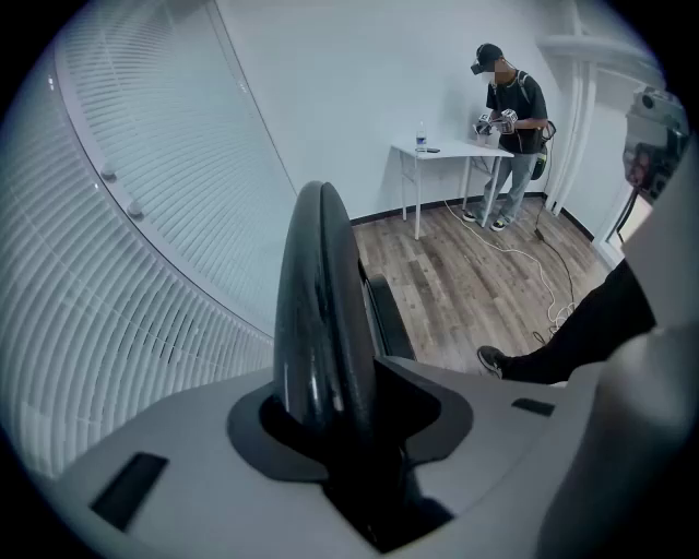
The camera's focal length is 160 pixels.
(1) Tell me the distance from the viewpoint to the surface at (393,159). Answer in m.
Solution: around 1.315m
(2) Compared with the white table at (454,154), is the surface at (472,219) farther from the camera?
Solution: yep
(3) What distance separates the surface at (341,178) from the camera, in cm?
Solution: around 140.2cm
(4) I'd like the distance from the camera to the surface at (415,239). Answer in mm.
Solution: around 1497mm
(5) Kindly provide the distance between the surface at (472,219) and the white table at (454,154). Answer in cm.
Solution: around 91.8cm
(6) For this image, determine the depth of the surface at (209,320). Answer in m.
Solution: around 0.368m
